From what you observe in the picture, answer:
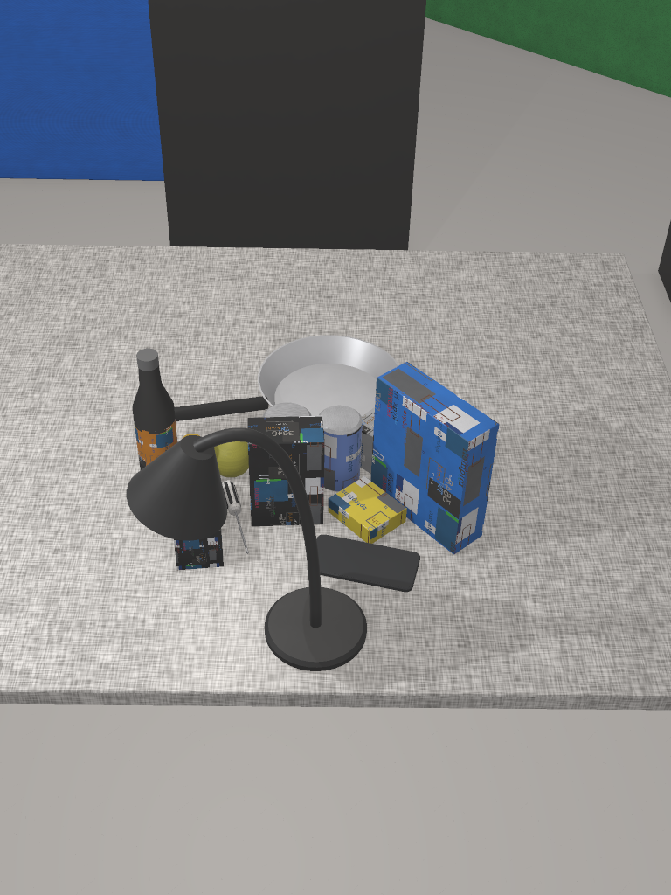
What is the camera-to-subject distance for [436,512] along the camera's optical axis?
1579mm

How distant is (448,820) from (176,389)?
0.898m

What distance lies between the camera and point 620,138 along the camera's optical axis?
156.68 inches

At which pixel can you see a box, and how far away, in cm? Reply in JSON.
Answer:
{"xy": [432, 455], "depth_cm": 152.4}

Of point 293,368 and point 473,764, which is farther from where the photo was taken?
point 473,764

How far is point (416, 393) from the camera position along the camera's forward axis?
1.521 meters

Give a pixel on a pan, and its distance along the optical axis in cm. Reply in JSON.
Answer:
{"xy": [310, 378], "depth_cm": 188.5}

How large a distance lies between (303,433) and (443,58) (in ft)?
11.037

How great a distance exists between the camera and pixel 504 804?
78.60 inches

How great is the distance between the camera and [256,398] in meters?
1.774

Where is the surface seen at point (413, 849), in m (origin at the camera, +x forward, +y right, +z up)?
(1.928, 0.136, -0.699)

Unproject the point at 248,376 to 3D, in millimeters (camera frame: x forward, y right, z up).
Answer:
(1891, -148, 121)

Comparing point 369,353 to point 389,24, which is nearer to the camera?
point 369,353

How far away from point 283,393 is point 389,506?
0.333 metres

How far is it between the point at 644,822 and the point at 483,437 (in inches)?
36.21

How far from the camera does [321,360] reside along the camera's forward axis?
1.913 metres

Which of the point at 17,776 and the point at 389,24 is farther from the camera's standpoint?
the point at 389,24

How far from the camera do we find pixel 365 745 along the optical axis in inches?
81.94

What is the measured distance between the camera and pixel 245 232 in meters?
3.176
